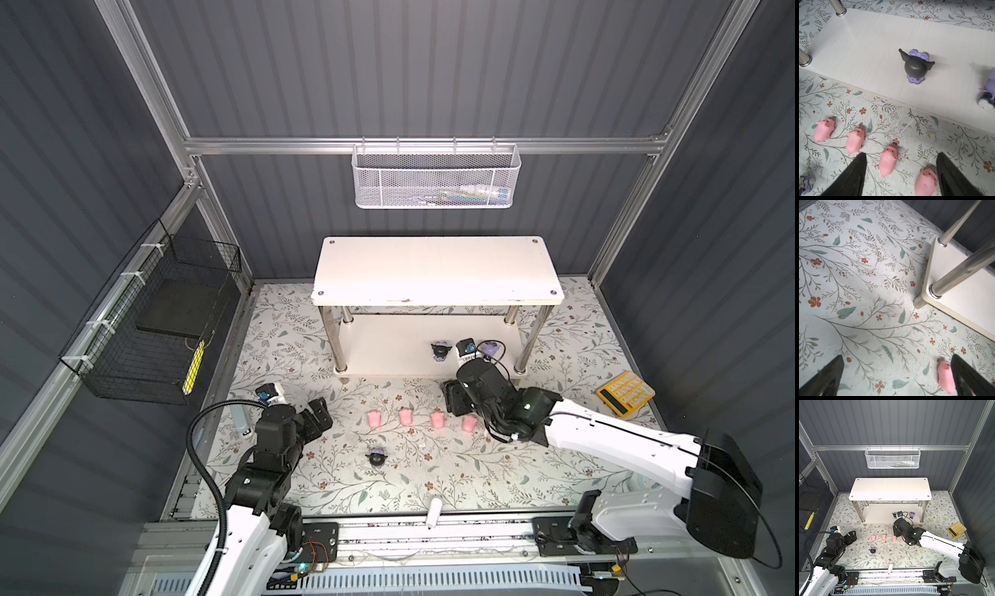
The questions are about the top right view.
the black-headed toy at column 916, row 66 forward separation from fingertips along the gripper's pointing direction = 10.0 centimetres
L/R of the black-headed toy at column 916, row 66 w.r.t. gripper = right
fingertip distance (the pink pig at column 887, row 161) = 12.7 centimetres
